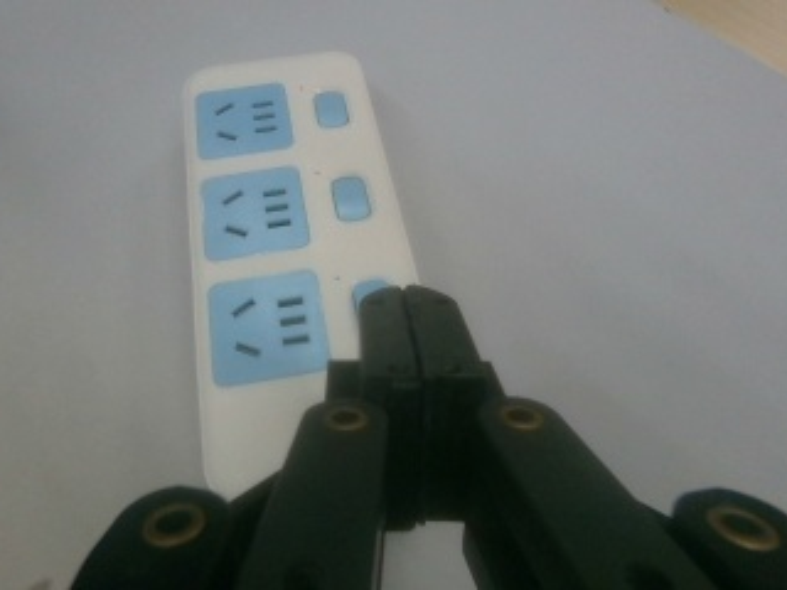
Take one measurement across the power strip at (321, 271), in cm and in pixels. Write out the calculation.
True span ≈ 7.0 cm
Opposite edges: (194, 278), (415, 267)
Span in the image = √((415 - 194)² + (278 - 267)²) = 221 px
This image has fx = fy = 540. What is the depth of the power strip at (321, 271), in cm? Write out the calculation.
Depth = focal length · true span / span in the image = 540 · 7.0 / 221 = 17.1 cm
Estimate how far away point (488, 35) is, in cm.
26.0
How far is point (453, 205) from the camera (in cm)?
21.6
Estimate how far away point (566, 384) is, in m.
0.184
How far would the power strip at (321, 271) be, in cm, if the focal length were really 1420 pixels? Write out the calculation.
Depth = focal length · true span / span in the image = 1420 · 7.0 / 221 = 45.0 cm
